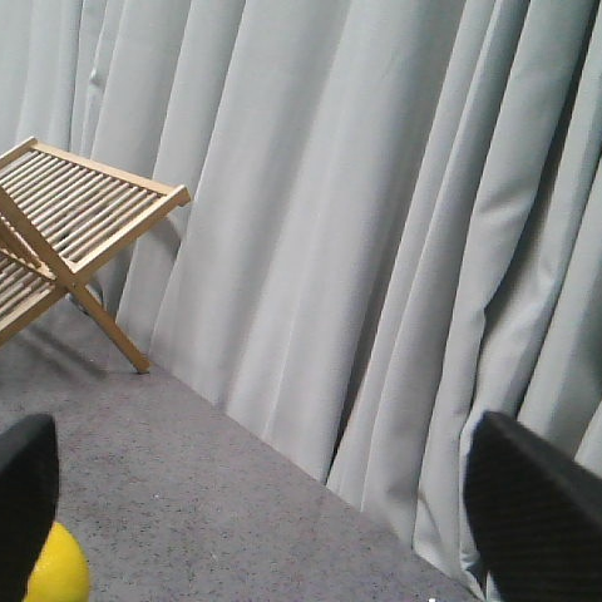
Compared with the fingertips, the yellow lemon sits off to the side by 122 mm to the left.
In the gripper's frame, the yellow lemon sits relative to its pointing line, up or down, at 213 mm down.
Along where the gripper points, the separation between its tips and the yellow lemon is 179 mm.
